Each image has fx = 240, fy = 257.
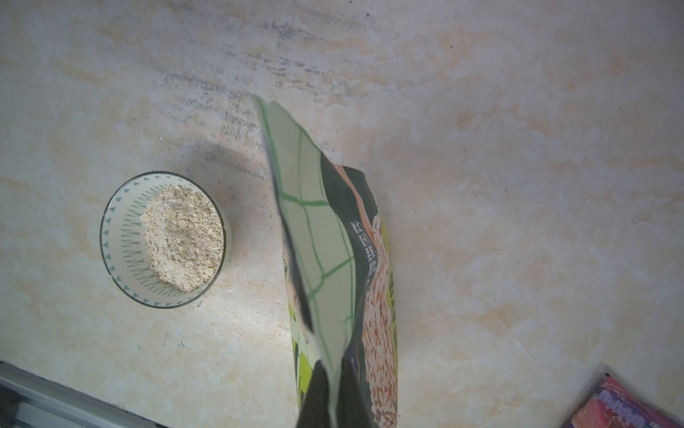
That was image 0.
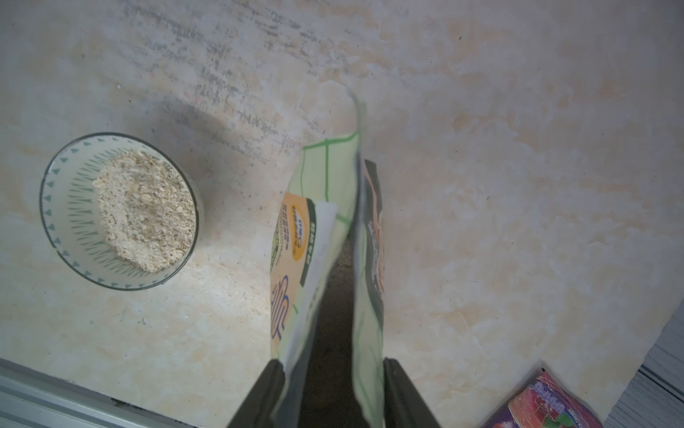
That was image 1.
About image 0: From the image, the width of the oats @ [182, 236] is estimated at 3 inches.
